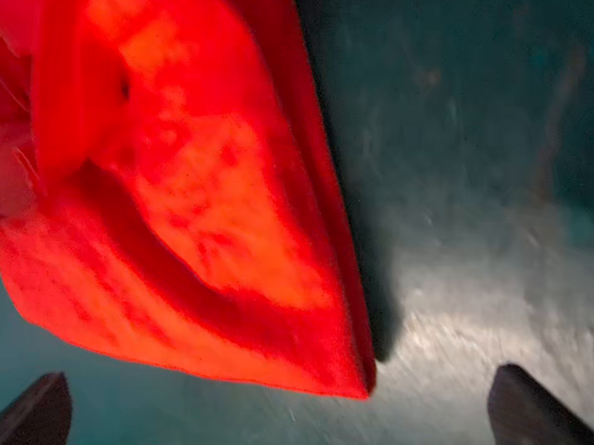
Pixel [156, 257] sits 189 millimetres from the camera.
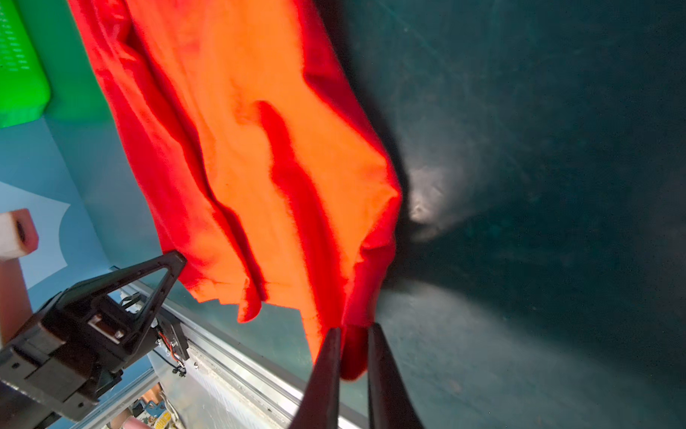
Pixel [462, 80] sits 78 millimetres from the camera.
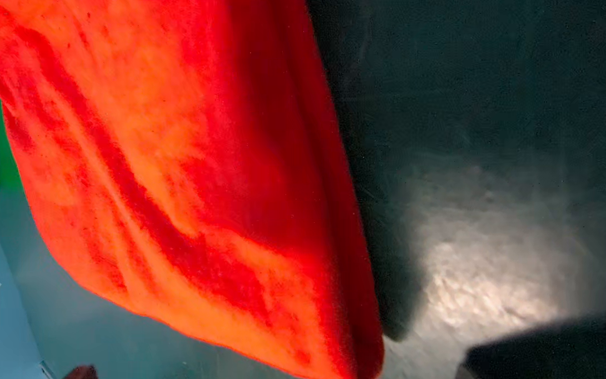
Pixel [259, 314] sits 109 millimetres from the camera.
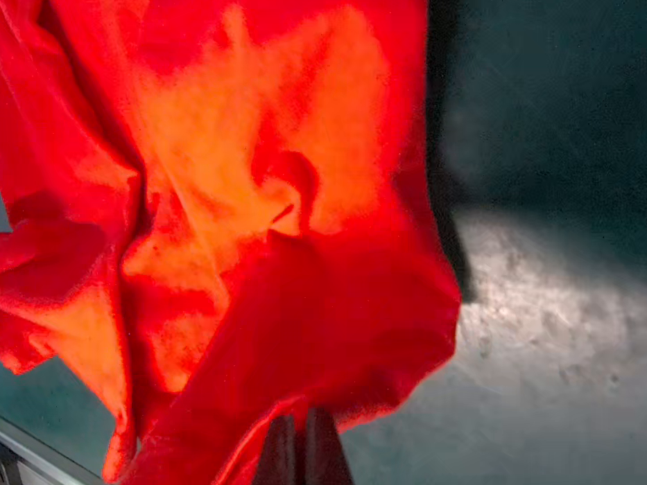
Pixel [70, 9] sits 178 millimetres from the camera.
